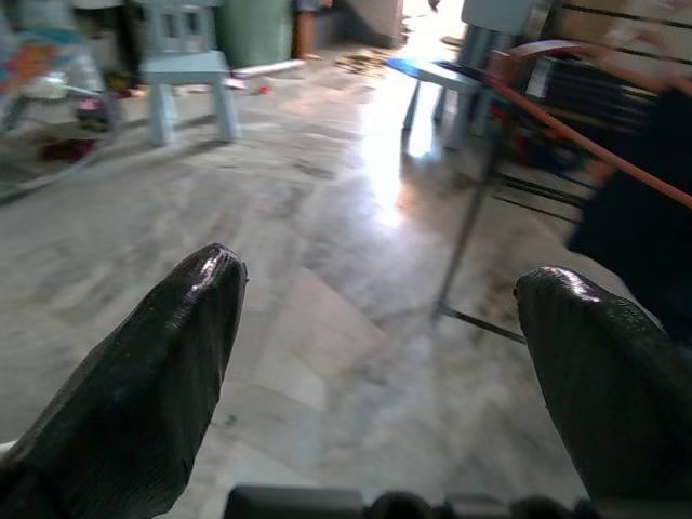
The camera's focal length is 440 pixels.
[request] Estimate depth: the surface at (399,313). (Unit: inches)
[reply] 44.2 in.
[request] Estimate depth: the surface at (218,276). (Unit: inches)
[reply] 3.4 in.
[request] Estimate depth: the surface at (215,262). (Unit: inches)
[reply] 3.5 in.
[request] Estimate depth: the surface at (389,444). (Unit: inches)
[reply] 34.1 in.
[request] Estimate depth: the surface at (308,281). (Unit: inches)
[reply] 46.4 in.
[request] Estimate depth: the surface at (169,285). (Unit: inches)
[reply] 3.1 in.
